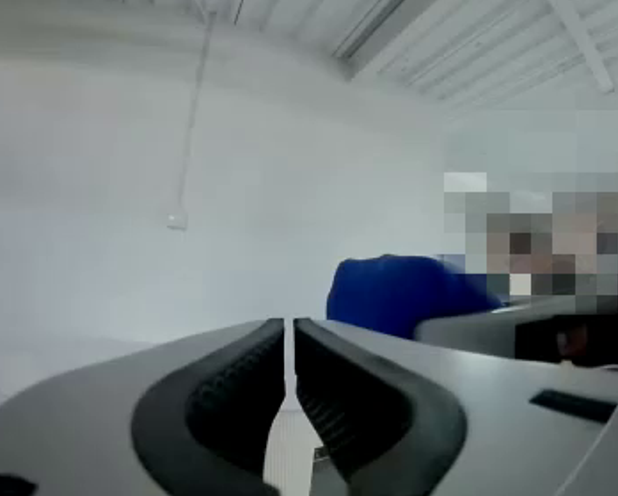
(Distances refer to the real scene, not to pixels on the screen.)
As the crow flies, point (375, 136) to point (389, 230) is 2.0 ft.
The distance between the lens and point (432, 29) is 3.8 ft.
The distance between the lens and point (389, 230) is 5.2 ft.
